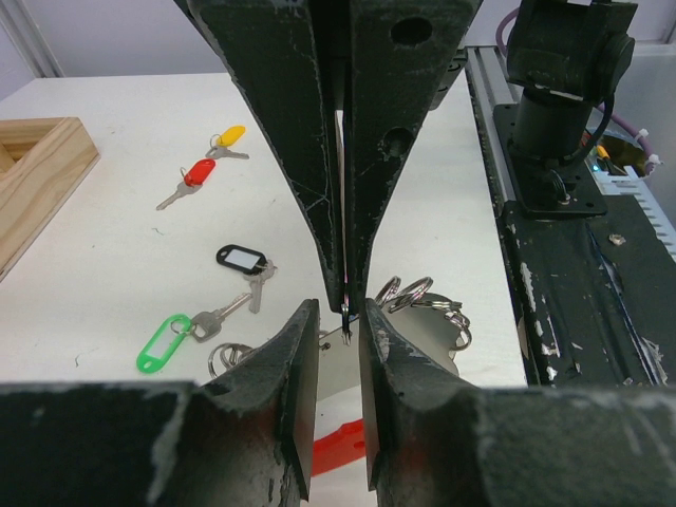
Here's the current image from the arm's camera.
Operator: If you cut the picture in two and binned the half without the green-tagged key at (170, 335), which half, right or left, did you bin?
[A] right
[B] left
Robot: A
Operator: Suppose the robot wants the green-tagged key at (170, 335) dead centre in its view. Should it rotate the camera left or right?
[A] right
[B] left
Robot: B
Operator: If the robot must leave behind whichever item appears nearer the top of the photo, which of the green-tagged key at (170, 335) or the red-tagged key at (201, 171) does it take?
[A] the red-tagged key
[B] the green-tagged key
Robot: B
